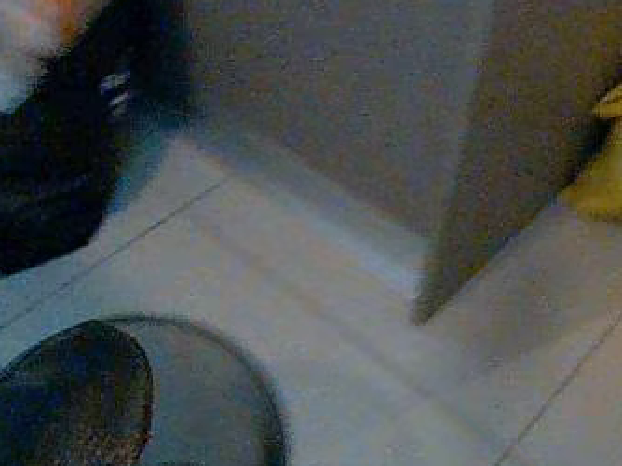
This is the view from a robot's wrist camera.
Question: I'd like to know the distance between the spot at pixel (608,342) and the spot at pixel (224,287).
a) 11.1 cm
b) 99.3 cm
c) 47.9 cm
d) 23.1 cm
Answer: c

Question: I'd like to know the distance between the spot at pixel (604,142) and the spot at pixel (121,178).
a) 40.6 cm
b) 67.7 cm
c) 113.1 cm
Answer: b

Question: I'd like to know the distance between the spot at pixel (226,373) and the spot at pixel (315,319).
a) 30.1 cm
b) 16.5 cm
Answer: a

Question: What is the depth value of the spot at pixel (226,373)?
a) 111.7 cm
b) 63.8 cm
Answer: b

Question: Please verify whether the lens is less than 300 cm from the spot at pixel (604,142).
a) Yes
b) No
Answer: a

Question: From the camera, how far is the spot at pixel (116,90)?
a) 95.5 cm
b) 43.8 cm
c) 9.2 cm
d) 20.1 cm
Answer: a

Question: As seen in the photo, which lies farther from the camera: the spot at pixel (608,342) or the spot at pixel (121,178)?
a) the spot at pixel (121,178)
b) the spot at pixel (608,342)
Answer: a

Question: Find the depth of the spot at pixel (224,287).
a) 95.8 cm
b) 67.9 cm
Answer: a

